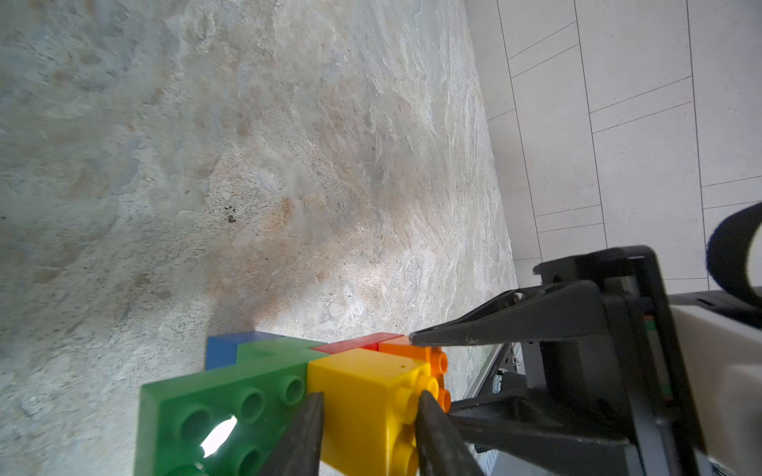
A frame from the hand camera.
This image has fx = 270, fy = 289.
1. Viewing this photo upside down, on which side of the yellow brick near (362, 383) does the long green brick near (219, 408) appear: left or right?
Right
2. In a frame centered on the long green brick near (219, 408) with image x pointing right, is the x coordinate of the yellow brick near (362, 383) negative or positive?
Positive
